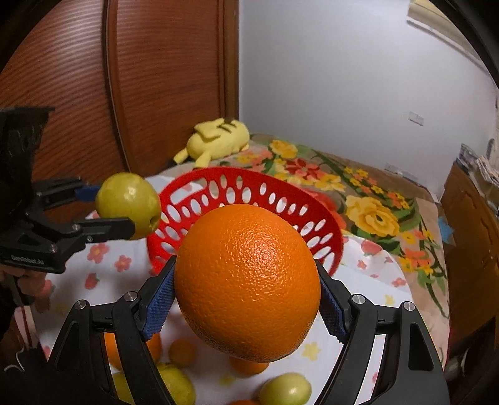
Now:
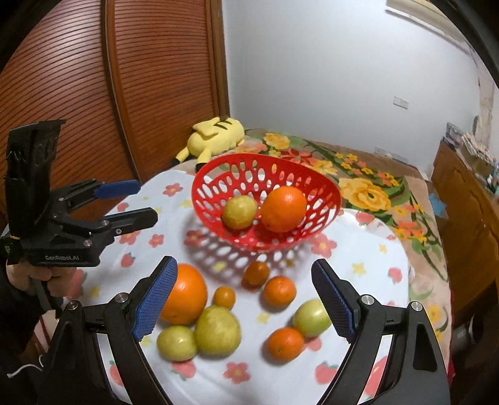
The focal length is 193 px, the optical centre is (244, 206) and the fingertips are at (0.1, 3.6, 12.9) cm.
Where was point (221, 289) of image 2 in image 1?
[178, 343]
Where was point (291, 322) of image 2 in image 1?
[258, 395]
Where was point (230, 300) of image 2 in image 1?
[189, 355]
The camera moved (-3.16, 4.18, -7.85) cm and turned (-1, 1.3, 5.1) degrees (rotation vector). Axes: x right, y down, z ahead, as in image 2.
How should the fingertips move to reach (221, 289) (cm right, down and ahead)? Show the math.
In image 1: (178, 343)
Lens distortion: too large to triangulate
Depth by eye ≈ 24.8 cm
Right of the camera ≈ -3.2 cm
Down from the camera ≈ 11.5 cm
Offset = (right, down, depth) − fingertips = (-3.2, 11.5, 24.8) − (0.1, 3.6, 12.9) = (-3.3, 7.9, 11.9) cm
Would closing now pinch that exact spot? no
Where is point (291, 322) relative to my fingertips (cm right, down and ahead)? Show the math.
In image 1: (258, 395)
Lens distortion: too large to triangulate
Depth by eye ≈ 22.9 cm
Right of the camera ≈ 6.6 cm
Down from the camera ≈ 16.4 cm
Offset = (right, down, depth) − fingertips = (6.6, 16.4, 22.9) − (0.1, 3.6, 12.9) = (6.5, 12.8, 10.0) cm
Would closing now pinch that exact spot? no
